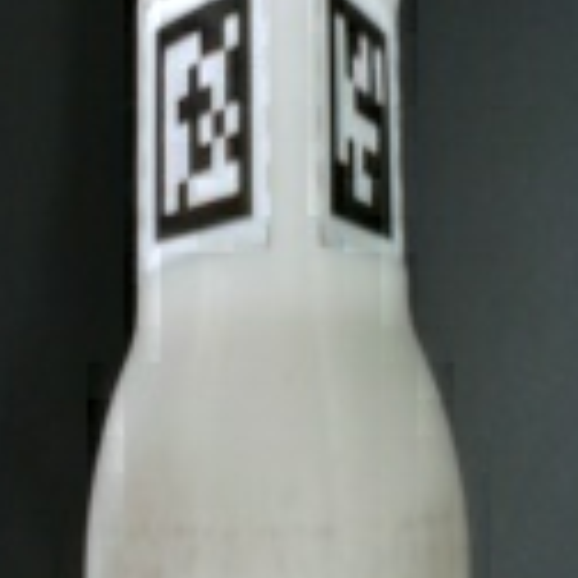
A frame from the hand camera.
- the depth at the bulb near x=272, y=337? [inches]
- 3.9 in
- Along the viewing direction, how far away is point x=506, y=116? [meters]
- 0.157 m
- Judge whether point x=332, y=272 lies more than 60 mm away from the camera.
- Yes
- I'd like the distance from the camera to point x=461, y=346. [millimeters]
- 156 mm
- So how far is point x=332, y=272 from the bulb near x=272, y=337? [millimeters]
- 11 mm
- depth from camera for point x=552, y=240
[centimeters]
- 15.9 cm
